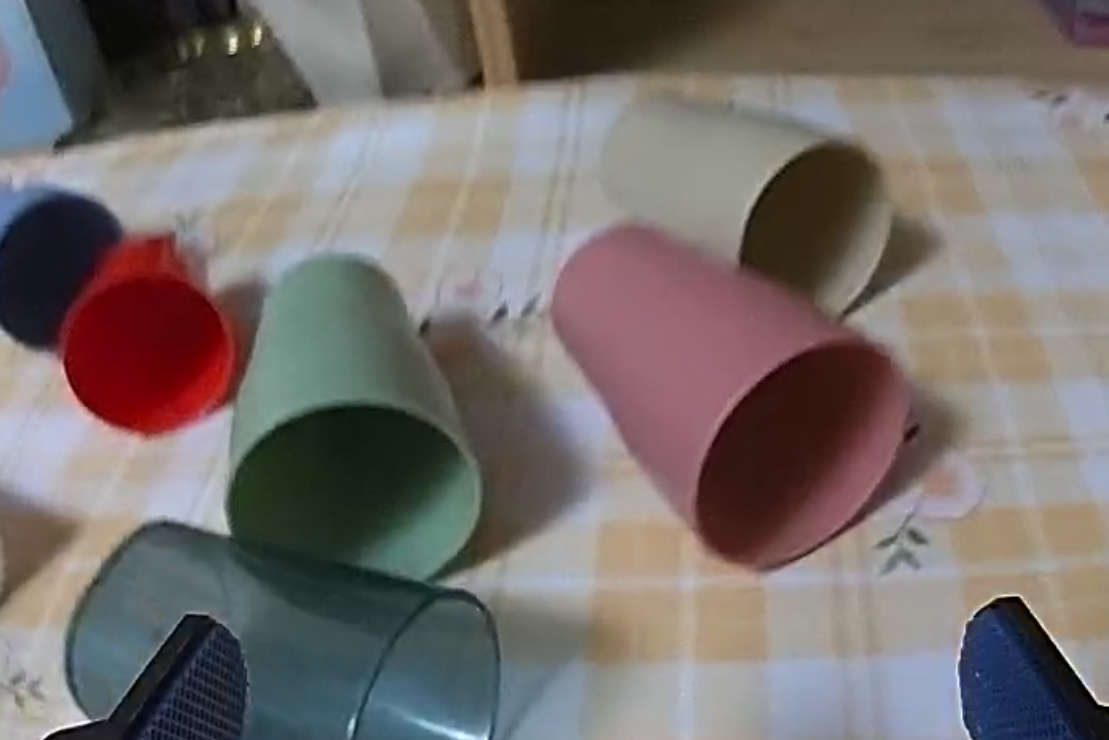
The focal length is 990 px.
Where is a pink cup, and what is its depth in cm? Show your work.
Pixel: (800, 407)
Opposite edges: (611, 232), (856, 520)
Apparent size = √((856 - 611)² + (520 - 232)²) = 378 px
Physical size ≈ 11.5 cm
Distance = focal length × physical size / apparent size = 990 × 11.5 / 378 = 30.1 cm
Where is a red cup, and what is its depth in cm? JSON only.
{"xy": [145, 342], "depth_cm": 34.9}
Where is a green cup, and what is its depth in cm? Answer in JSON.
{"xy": [349, 450], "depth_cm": 31.3}
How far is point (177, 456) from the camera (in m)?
0.337
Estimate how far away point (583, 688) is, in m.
0.252
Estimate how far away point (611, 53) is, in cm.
59.7
